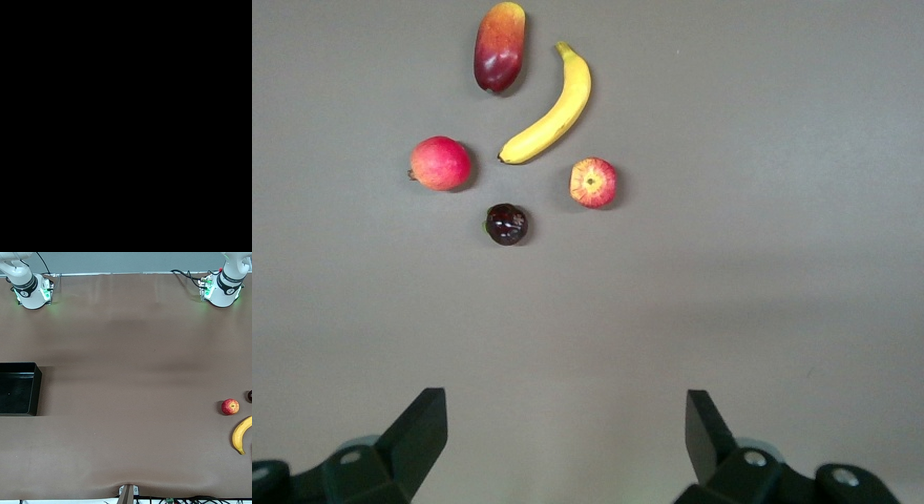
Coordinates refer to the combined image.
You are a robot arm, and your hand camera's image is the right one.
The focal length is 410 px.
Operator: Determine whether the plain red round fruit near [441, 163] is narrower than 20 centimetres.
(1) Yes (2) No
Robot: 1
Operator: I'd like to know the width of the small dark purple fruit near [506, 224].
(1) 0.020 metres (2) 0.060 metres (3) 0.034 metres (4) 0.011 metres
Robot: 2
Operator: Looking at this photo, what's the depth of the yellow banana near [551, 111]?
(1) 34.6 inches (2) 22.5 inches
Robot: 2
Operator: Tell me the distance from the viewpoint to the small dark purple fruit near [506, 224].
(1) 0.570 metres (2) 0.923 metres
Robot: 1
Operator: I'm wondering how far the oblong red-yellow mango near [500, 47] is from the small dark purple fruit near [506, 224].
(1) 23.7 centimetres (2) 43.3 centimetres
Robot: 1
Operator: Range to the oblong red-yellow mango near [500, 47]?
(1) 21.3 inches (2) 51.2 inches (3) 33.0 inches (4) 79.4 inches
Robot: 1
